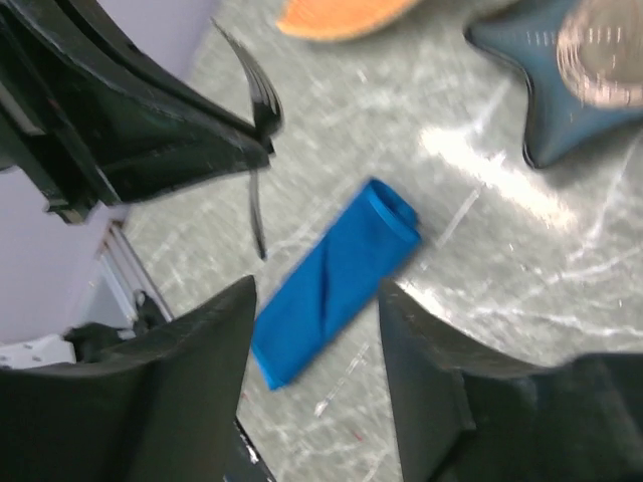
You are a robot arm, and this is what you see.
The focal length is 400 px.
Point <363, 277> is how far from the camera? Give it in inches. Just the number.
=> 14.9
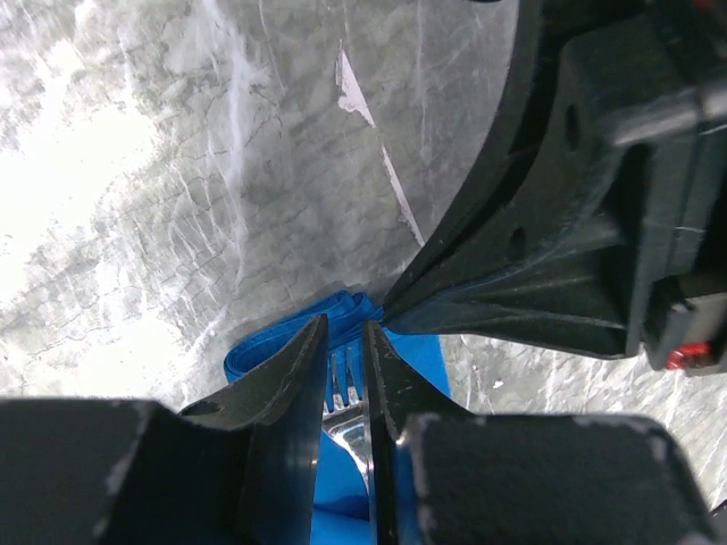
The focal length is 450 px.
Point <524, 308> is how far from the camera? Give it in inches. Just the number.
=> 5.1
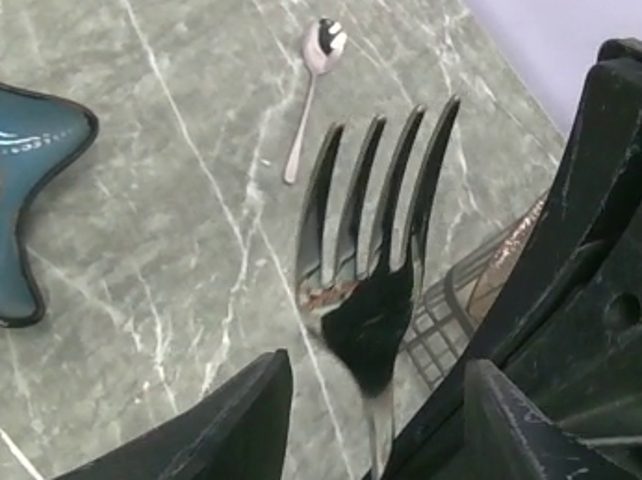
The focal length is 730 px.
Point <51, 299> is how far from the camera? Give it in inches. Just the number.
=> 17.8
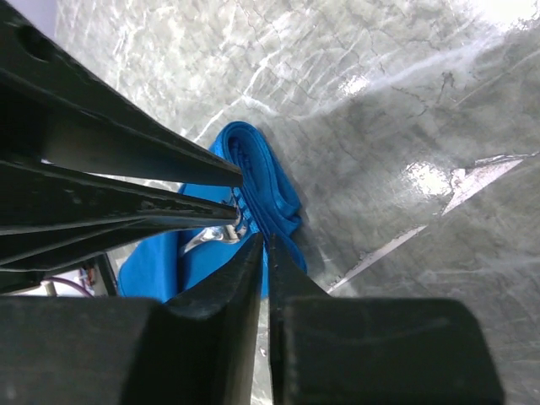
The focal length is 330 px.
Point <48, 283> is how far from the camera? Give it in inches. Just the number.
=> 18.4
